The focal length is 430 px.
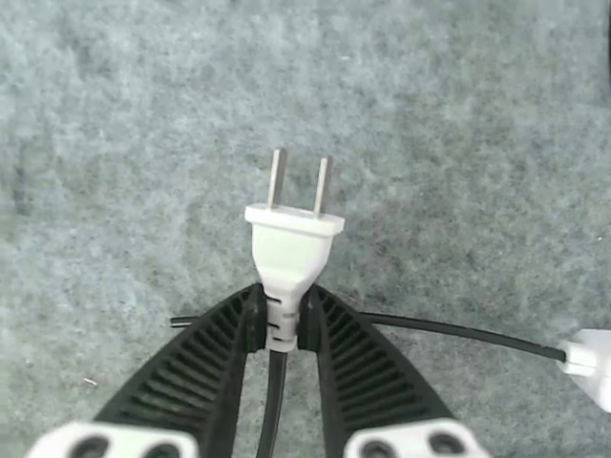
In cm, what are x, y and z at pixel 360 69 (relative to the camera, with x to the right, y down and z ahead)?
(1.9, -4.9, 13.7)

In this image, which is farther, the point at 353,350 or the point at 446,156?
the point at 446,156

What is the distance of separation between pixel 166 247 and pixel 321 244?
5.8cm

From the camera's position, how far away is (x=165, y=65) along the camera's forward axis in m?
0.136

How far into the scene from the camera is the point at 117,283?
142mm

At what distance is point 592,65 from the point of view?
0.140 m

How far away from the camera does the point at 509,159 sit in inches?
5.57

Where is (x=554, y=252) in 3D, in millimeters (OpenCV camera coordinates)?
(84, 9, 145)

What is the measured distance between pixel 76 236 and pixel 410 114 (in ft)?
0.375

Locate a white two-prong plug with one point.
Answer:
(291,243)

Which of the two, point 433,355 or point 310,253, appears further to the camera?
point 433,355

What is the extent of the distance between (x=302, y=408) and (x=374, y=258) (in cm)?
5.8

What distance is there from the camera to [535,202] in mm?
143

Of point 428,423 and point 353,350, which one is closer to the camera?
point 428,423

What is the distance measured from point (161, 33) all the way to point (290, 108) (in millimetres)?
46

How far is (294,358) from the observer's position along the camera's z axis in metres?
0.146

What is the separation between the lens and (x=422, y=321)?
14.3 cm

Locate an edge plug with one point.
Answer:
[591, 363]

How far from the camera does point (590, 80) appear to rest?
0.461 ft
